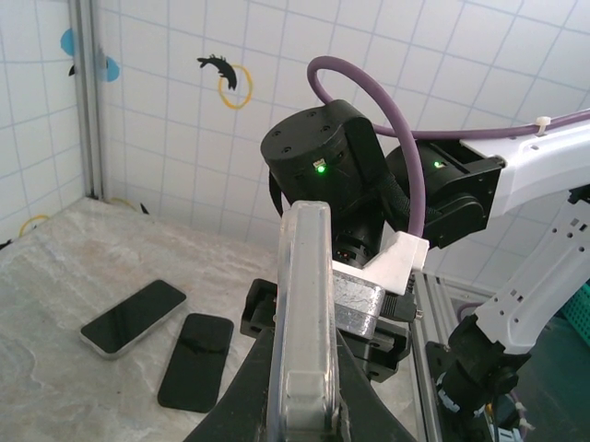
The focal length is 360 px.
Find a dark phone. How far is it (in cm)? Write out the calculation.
Position in the image: (191, 381)
Edge pixels: (171, 357), (222, 369)
Span in the image = sqrt((222 - 171)**2 + (369 - 357)**2) = 52 px
True span ~ 7.2 cm
Depth = focal length * true span / span in the image = 360 * 7.2 / 52 = 49.8 cm
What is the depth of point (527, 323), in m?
0.425
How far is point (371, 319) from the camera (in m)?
0.150
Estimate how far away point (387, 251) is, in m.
0.167
